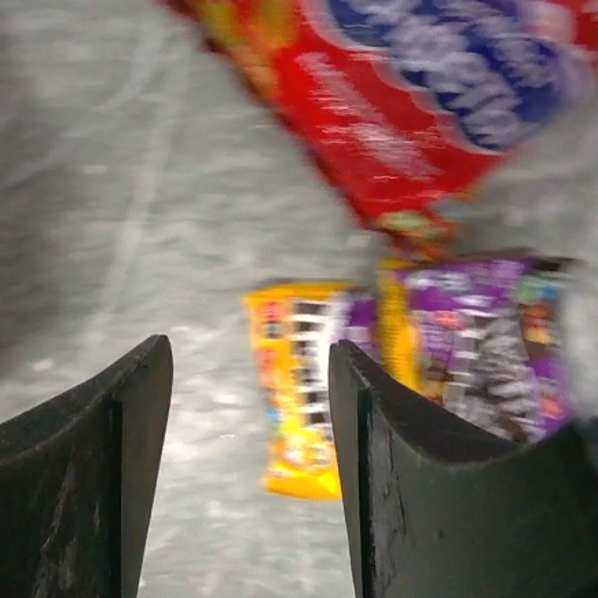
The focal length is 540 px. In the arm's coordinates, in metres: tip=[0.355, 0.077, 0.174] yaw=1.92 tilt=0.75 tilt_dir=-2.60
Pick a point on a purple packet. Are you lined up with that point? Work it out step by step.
Purple packet: pixel (481, 342)
Where the gripper would land if it went straight down: (317, 270)
Gap right in the image: about 0.084 m
Gap up in the image: about -0.027 m
Image right, in the arm's axes = (cos(yaw), sin(yaw)) = (cos(1.92), sin(1.92)) = (-0.342, 0.940)
Image up, in the arm's axes = (-sin(yaw), cos(yaw)) = (-0.940, -0.342)
Move = gap right * image right + gap up * image up = 0.084 * (-0.342, 0.940) + (-0.027) * (-0.940, -0.342) = (-0.003, 0.088) m
New position = tip + move = (0.355, 0.077) + (-0.003, 0.088) = (0.352, 0.165) m
Length of the move = sqrt((-0.003)^2 + 0.088^2) = 0.088 m
Lined up (within 0.02 m)? 0.088 >= 0.02, so no
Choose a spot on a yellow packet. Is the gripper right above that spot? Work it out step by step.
Yellow packet: pixel (296, 384)
Where the gripper would land if it went straight down: (317, 270)
Gap right in the image: about -0.008 m
Gap up in the image: about -0.060 m
Image right, in the arm's axes = (cos(yaw), sin(yaw)) = (cos(1.92), sin(1.92)) = (-0.342, 0.940)
Image up, in the arm's axes = (-sin(yaw), cos(yaw)) = (-0.940, -0.342)
Move = gap right * image right + gap up * image up = -0.008 * (-0.342, 0.940) + (-0.060) * (-0.940, -0.342) = (0.059, 0.013) m
New position = tip + move = (0.355, 0.077) + (0.059, 0.013) = (0.414, 0.090) m
Length of the move = sqrt(0.059^2 + 0.013^2) = 0.060 m
Lined up (within 0.02 m)? 0.060 >= 0.02, so no
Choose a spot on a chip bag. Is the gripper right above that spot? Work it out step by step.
Chip bag: pixel (440, 80)
Where the gripper would land if it went straight down: (317, 270)
Gap right in the image: about 0.055 m
Gap up in the image: about 0.086 m
Image right, in the arm's axes = (cos(yaw), sin(yaw)) = (cos(1.92), sin(1.92)) = (-0.342, 0.940)
Image up, in the arm's axes = (-sin(yaw), cos(yaw)) = (-0.940, -0.342)
Move = gap right * image right + gap up * image up = 0.055 * (-0.342, 0.940) + 0.086 * (-0.940, -0.342) = (-0.100, 0.022) m
New position = tip + move = (0.355, 0.077) + (-0.100, 0.022) = (0.255, 0.099) m
Length of the move = sqrt((-0.100)^2 + 0.022^2) = 0.102 m
Lined up (within 0.02 m)? 0.102 >= 0.02, so no
